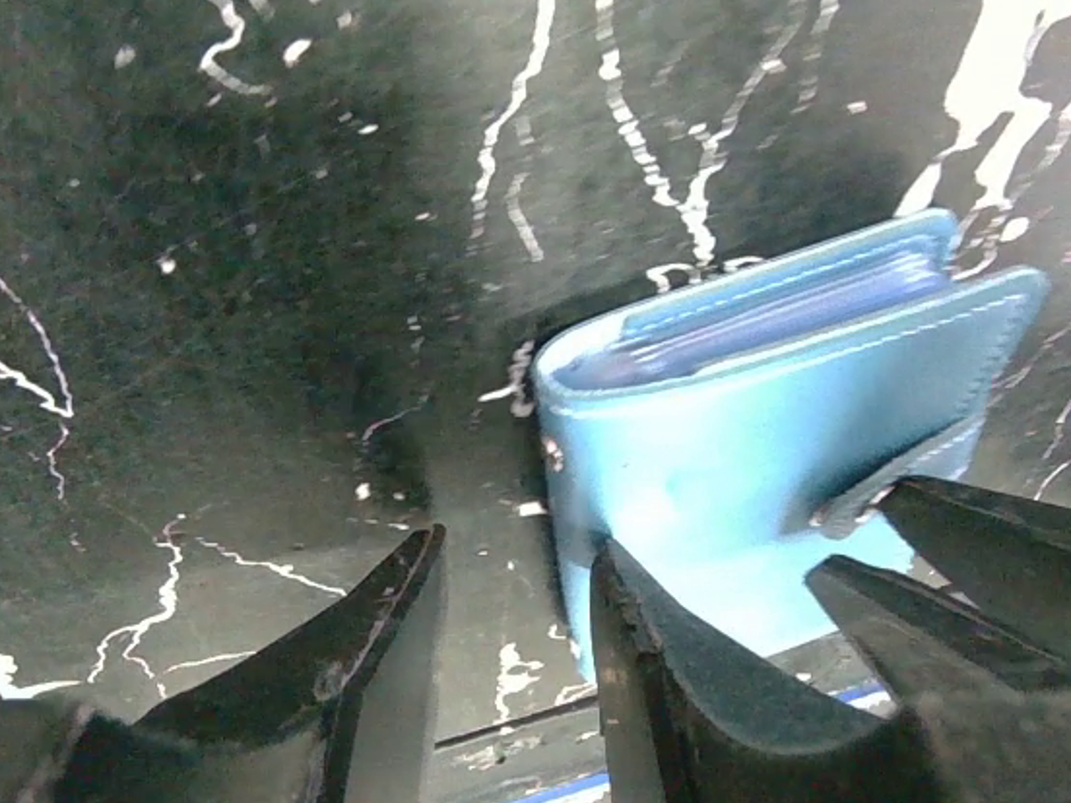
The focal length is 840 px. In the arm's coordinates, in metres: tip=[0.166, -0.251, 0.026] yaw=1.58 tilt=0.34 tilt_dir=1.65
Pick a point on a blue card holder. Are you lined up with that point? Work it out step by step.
Blue card holder: at (778, 386)
Where the gripper would land: (498, 506)
Offset right in the picture: about 0.039 m
Offset up in the picture: about 0.034 m
Picture right, in the arm's axes = (cos(yaw), sin(yaw)) = (cos(1.58), sin(1.58)) = (-0.009, 1.000)
Picture up, in the arm's axes = (-sin(yaw), cos(yaw)) = (-1.000, -0.009)
Move = offset right * picture right + offset up * picture up = 0.039 * (-0.009, 1.000) + 0.034 * (-1.000, -0.009) = (-0.034, 0.039) m
Target = tip + move = (0.166, -0.251) + (-0.034, 0.039) = (0.132, -0.212) m
Distance to move = sqrt((-0.034)^2 + 0.039^2) = 0.052 m
Lined up (within 0.02 m)? 0.052 >= 0.02, so no
